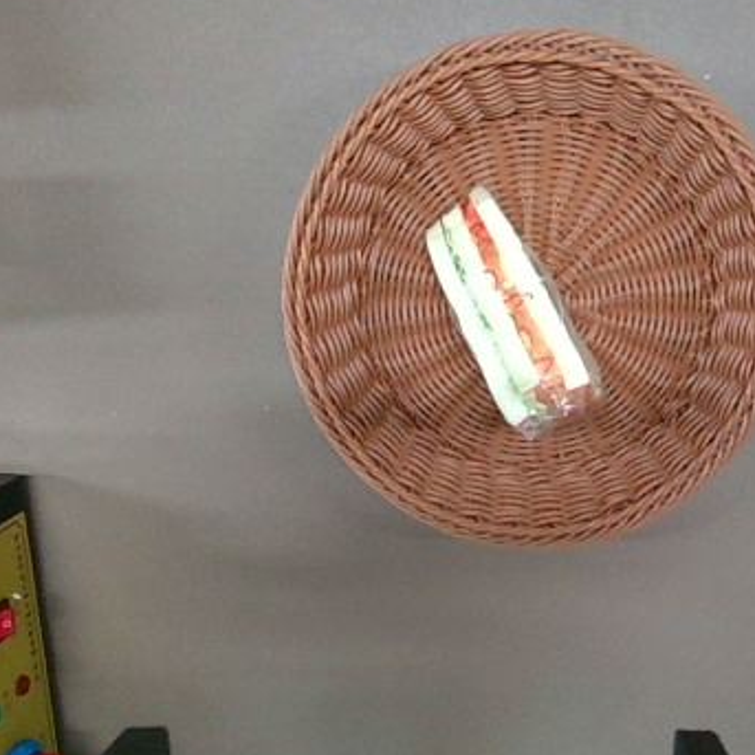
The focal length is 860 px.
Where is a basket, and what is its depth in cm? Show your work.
Position in the image: (661, 447)
Edges: (538, 31), (538, 544)
Span in the image = 544 − 31 = 513 px
Actual span ≈ 28.9 cm
Depth = focal length × actual span ÷ span in the image = 860 × 28.9 ÷ 513 = 48.4 cm
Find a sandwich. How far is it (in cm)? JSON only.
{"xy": [511, 311], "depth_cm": 45.1}
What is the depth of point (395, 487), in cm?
52.4
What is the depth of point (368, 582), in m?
0.605
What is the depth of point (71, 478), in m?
0.589
